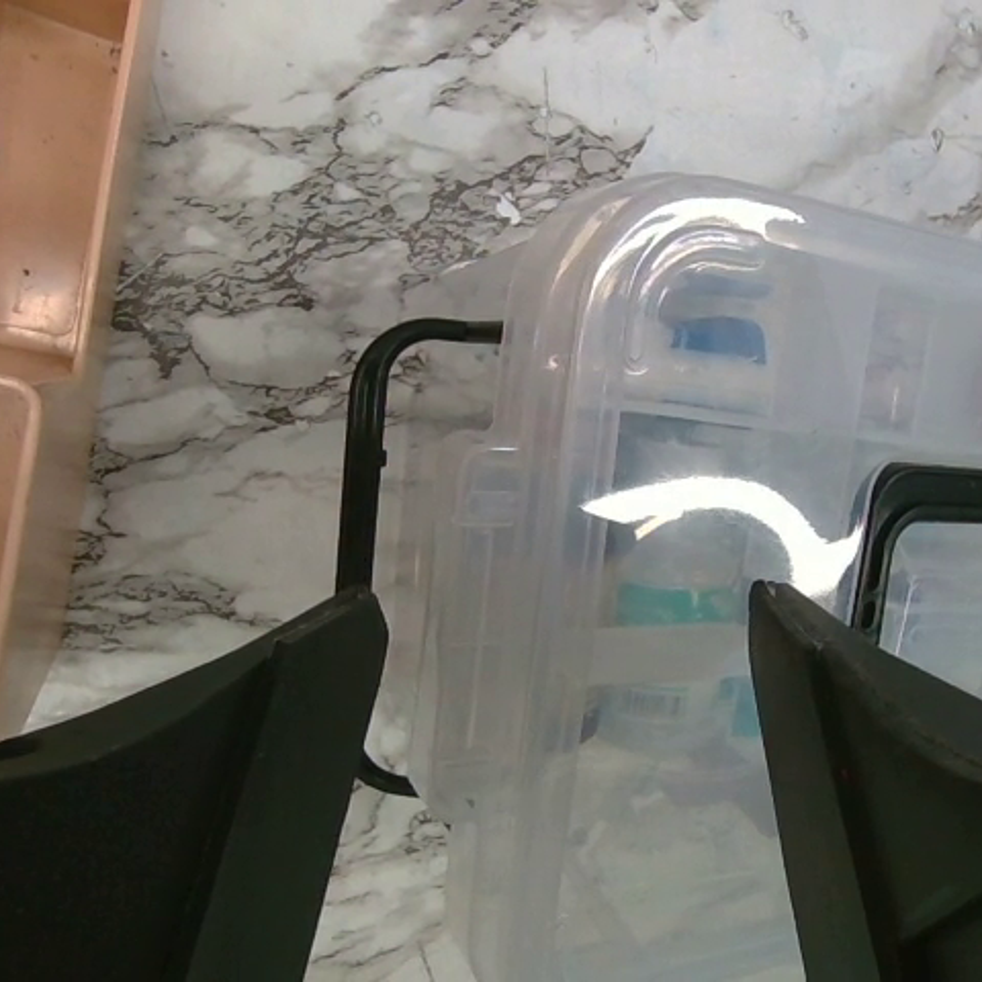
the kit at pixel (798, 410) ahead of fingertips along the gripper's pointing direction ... 2 cm.
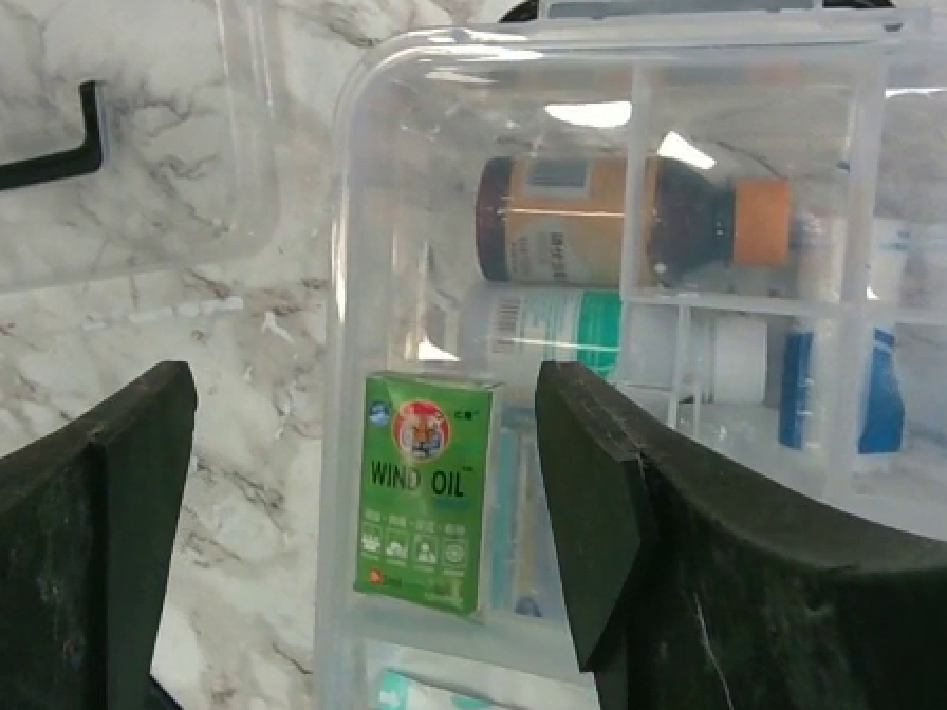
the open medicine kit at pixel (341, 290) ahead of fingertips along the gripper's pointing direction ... 5 cm.
